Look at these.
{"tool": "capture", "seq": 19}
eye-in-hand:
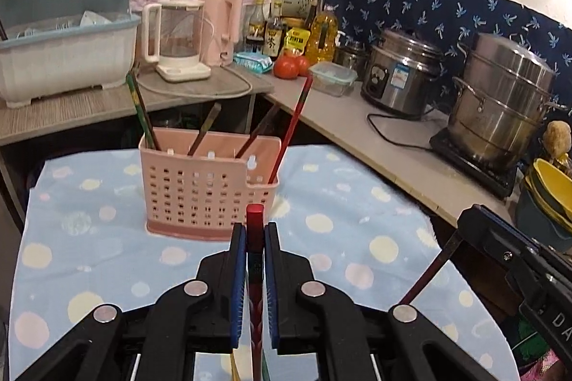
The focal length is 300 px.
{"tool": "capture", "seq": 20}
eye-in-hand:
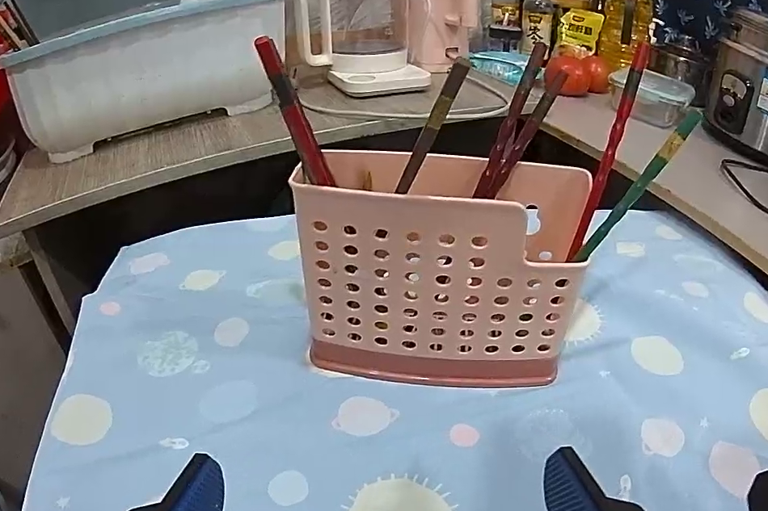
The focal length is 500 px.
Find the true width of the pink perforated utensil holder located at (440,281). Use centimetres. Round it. 18 cm
